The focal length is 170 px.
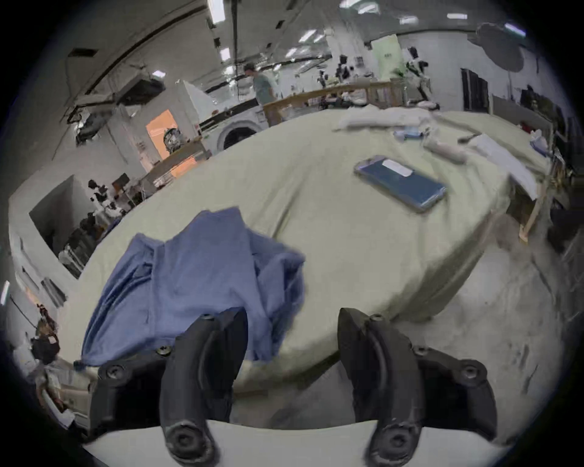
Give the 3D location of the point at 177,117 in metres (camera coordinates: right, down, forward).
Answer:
(-3.962, -4.013, 4.228)

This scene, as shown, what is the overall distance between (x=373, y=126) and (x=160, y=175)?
1.940 m

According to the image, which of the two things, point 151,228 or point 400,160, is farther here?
point 151,228

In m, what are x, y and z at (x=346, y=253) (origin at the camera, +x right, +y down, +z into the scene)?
(0.060, 0.022, 0.184)

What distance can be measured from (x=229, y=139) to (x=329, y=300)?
1.659 metres

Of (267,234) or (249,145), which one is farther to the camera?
(249,145)

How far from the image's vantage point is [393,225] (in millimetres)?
185

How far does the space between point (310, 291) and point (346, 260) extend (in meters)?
0.051

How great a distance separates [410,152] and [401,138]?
3.66 inches

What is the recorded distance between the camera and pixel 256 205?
1.023ft

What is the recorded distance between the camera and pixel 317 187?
0.938 feet

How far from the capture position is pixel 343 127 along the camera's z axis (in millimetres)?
481

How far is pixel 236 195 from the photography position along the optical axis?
1.221 ft

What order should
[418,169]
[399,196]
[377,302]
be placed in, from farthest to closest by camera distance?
[418,169] > [399,196] > [377,302]

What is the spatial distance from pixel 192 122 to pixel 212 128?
518.2cm

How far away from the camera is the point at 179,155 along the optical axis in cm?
135.0

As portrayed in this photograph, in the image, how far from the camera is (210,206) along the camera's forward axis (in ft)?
1.250

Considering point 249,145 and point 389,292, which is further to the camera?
point 249,145

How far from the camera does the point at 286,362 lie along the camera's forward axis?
0.131 metres

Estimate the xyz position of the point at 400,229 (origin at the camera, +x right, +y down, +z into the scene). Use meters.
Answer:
(0.128, -0.005, 0.177)

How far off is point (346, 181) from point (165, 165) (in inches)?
71.93

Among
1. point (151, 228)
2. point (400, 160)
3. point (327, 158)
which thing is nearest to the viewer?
point (400, 160)

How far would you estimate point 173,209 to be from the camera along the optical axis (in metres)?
0.480
